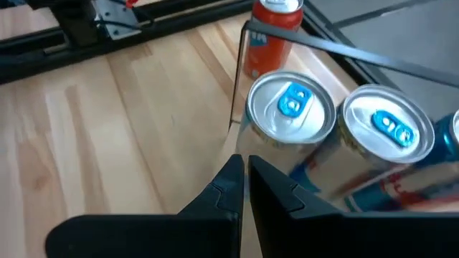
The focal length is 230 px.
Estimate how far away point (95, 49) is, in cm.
37.4
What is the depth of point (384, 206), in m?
0.195
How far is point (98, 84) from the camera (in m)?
0.356
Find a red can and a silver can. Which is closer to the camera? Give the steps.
Red can: pixel (277, 13), depth ≈ 27.4 cm
Silver can: pixel (289, 117), depth ≈ 13.3 cm
Depths: 13.3 < 27.4
Closer to the camera: silver can
